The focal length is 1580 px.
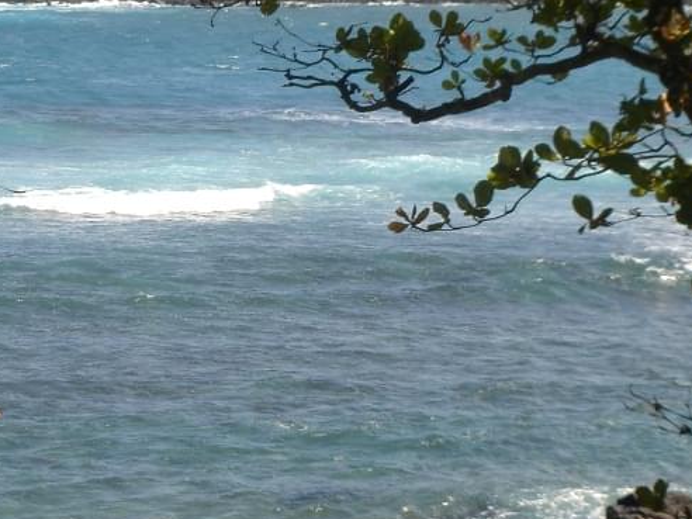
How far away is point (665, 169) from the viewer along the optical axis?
545 cm

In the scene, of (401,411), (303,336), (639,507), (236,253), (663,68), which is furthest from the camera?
(236,253)

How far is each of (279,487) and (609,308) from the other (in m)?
8.79

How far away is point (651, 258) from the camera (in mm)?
24606

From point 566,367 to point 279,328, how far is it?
140 inches

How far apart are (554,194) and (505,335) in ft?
40.4

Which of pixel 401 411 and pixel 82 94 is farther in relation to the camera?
pixel 82 94

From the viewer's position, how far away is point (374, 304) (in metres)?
21.2

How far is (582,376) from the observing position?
18.1m

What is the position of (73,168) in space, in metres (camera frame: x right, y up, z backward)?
(-5.94, 1.99, -34.05)

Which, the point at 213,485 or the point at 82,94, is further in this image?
the point at 82,94

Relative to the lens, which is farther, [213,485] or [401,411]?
[401,411]

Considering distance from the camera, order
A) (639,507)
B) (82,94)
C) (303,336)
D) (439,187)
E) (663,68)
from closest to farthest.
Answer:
(663,68), (639,507), (303,336), (439,187), (82,94)

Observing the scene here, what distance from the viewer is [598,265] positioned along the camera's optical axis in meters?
24.0

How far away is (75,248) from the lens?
79.5ft

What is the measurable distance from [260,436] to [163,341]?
3806mm

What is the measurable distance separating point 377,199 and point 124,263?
877 cm

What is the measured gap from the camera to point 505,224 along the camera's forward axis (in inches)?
1076

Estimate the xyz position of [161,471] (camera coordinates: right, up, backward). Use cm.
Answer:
(-165, -189, -1405)

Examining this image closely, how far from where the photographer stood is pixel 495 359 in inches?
732

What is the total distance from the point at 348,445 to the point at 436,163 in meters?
21.2

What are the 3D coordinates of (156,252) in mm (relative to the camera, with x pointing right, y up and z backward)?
(-2907, 105, -24121)

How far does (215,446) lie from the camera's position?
14728mm
